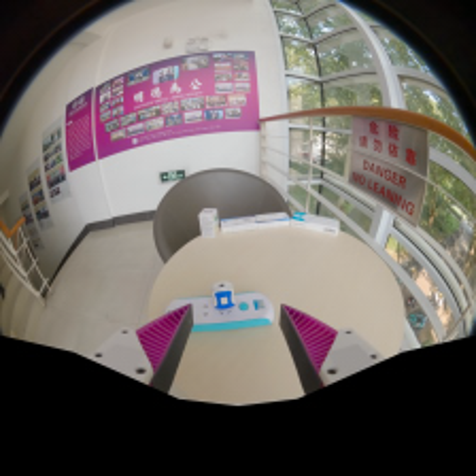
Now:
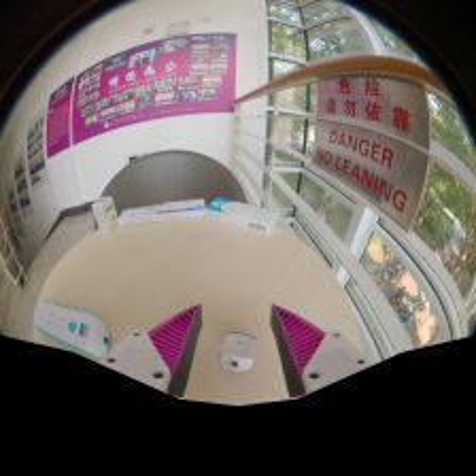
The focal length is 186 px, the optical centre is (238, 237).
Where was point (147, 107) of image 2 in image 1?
[176, 124]
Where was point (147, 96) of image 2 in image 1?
[175, 114]
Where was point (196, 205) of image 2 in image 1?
[282, 216]
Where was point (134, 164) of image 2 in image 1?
[185, 181]
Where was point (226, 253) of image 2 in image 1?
[317, 247]
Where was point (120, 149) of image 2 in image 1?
[150, 165]
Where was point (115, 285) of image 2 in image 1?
[252, 273]
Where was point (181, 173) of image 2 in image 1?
[232, 189]
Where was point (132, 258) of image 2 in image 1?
[254, 254]
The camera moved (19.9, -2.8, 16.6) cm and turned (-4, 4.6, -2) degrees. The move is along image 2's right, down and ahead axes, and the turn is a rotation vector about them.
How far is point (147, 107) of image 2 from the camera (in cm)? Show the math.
In image 1: (176, 124)
Lens distortion: too large to triangulate
Depth by eye ≈ 150.8 cm
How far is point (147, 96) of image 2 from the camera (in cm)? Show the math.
In image 1: (175, 114)
Lens distortion: too large to triangulate
Depth by eye ≈ 142.1 cm
